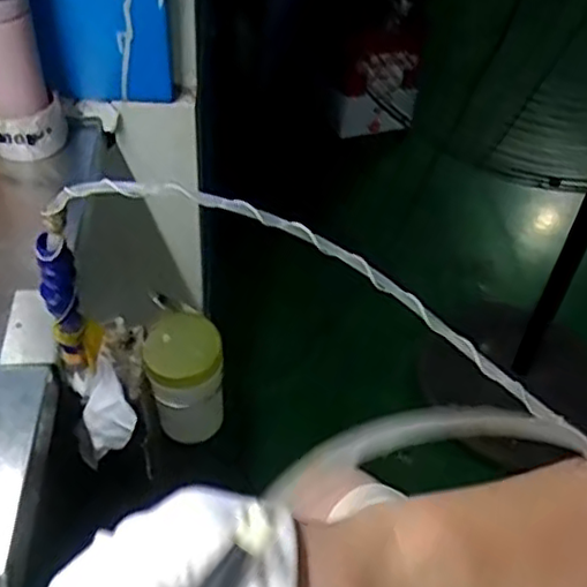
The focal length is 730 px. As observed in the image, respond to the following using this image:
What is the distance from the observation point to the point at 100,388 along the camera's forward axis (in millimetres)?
686

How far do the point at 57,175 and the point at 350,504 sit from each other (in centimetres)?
50.6

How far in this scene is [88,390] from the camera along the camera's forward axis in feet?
2.24

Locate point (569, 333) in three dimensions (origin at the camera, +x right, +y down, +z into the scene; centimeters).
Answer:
(59.8, 8.8, 155.4)

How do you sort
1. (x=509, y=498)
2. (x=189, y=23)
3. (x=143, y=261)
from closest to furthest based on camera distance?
(x=509, y=498) → (x=189, y=23) → (x=143, y=261)

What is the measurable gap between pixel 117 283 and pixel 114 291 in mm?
13

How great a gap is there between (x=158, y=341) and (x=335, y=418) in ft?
2.78

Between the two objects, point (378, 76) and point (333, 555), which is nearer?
point (333, 555)

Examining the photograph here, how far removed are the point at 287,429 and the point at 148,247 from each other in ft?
1.96

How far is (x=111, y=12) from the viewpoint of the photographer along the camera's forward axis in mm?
820

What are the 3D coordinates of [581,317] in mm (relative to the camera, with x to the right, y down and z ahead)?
(606, 51, 1502)

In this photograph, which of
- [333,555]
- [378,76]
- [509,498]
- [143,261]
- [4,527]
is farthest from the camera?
[378,76]

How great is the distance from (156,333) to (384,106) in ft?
5.23

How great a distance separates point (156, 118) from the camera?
3.067 feet

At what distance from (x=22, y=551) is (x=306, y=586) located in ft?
1.27

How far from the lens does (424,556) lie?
10.90 inches

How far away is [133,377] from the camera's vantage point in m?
0.71

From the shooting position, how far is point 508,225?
6.686 ft

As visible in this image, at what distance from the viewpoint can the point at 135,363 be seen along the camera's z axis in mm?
715

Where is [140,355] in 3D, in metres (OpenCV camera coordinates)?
(-0.148, 0.060, 0.716)

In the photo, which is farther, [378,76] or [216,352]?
[378,76]

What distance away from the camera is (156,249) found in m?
1.10
